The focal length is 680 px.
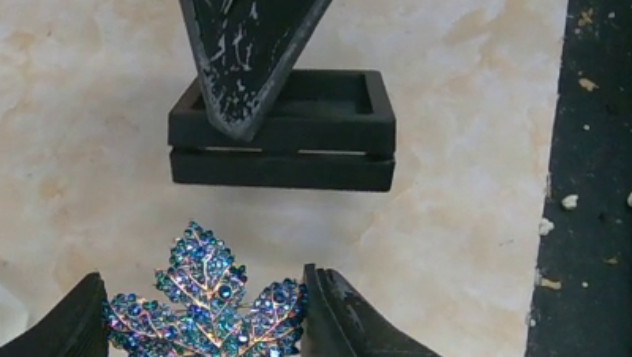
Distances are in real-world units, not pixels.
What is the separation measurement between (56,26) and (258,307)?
11.63 inches

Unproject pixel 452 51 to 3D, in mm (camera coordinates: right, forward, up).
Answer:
(63, 339, 60)

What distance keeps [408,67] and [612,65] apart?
0.10m

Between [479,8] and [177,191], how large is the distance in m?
0.18

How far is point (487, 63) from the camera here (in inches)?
13.10

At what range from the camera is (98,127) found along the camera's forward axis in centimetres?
32.4

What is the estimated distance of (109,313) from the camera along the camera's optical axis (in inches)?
5.09

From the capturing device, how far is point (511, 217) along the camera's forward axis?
282 mm

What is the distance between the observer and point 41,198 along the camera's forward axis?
30.0 centimetres

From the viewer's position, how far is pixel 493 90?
1.059ft

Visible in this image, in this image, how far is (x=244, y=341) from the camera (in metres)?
0.13

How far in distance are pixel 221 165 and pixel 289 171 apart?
21 mm

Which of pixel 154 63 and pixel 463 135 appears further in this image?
pixel 154 63

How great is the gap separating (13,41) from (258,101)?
23.7 centimetres

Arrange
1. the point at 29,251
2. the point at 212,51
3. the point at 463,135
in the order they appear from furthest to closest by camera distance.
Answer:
the point at 463,135
the point at 29,251
the point at 212,51

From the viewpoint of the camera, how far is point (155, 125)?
322mm

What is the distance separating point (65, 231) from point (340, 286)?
0.19 meters

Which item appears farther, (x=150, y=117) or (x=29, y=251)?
(x=150, y=117)

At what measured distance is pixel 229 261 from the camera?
0.445ft

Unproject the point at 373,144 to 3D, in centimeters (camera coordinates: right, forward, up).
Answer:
(1.6, 20.8, 1.0)

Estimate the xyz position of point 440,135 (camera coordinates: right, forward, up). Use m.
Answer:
(0.052, 0.309, 0.019)

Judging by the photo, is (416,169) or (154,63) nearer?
(416,169)

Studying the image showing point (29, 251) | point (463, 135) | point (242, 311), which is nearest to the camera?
point (242, 311)
